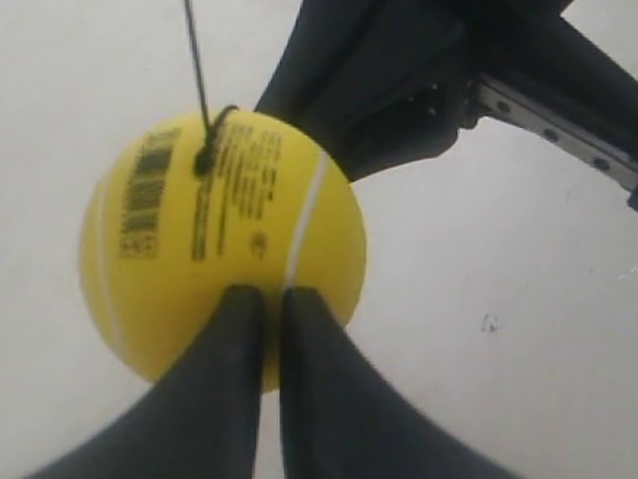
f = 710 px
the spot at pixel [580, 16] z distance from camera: 0.576 m
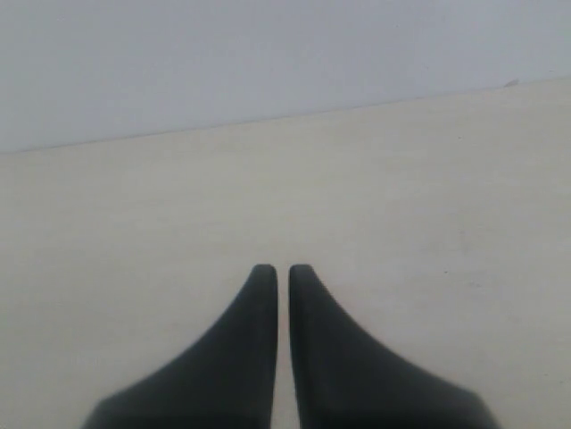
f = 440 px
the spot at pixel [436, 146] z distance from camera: 0.544 m
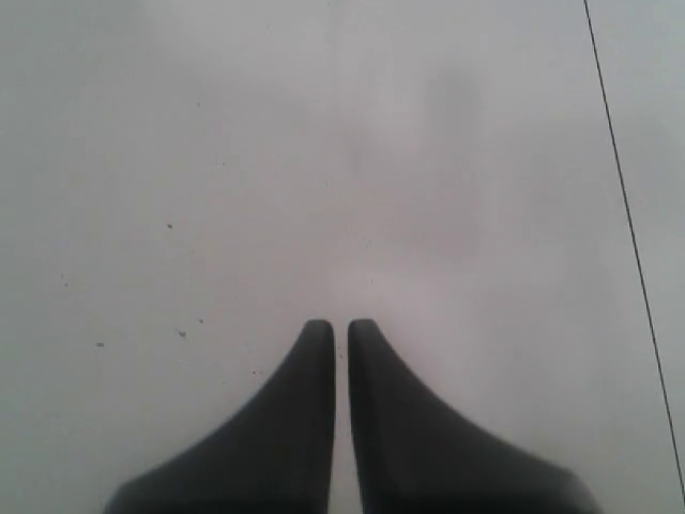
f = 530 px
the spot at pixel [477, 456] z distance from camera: 0.063 m
